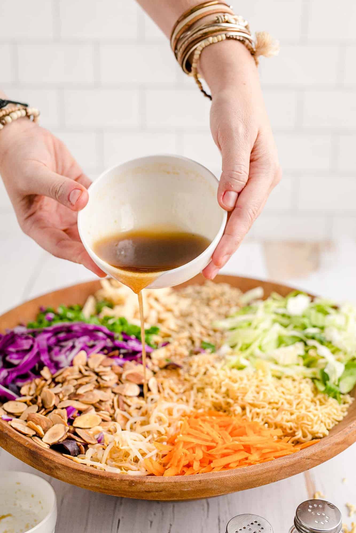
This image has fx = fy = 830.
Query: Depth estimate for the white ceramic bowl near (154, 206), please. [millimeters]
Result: 677 millimeters
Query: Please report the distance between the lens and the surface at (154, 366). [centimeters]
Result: 77.0 centimeters
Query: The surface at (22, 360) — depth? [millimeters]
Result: 731 millimeters
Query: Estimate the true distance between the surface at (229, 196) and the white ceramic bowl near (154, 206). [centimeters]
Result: 8.3 centimeters
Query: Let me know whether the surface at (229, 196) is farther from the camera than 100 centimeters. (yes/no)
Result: no
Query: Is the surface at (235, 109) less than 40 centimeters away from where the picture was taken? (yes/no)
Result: no
